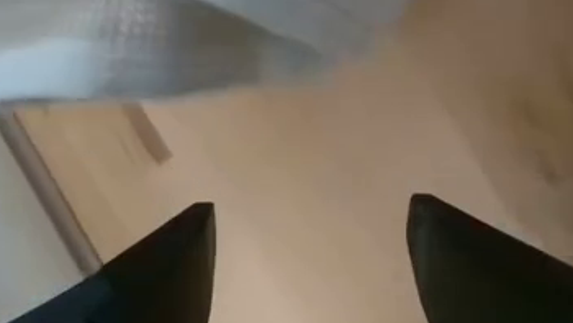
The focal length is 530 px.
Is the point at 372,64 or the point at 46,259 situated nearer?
the point at 372,64

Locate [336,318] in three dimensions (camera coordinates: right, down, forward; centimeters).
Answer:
(1.6, 5.0, 17.3)

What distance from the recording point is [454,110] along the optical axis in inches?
5.35

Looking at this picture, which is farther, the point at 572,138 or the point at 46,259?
the point at 46,259

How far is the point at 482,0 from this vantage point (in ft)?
0.409

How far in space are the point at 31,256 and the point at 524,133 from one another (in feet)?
0.605

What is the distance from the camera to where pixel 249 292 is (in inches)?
7.36

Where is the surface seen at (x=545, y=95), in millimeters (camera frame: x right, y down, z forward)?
(60, -15, 125)

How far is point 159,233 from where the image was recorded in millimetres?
86

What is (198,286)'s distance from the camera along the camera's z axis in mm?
88

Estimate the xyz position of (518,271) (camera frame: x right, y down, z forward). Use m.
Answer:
(0.032, 0.015, 0.074)

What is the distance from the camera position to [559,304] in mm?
65

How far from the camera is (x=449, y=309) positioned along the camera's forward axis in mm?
89

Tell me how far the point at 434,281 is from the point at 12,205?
0.180 metres

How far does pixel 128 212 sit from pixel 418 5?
131 mm

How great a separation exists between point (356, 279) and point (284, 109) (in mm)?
56

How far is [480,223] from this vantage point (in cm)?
9.3

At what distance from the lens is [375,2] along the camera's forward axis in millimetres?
129

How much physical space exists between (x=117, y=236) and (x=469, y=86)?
146 millimetres

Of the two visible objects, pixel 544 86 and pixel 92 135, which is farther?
pixel 92 135
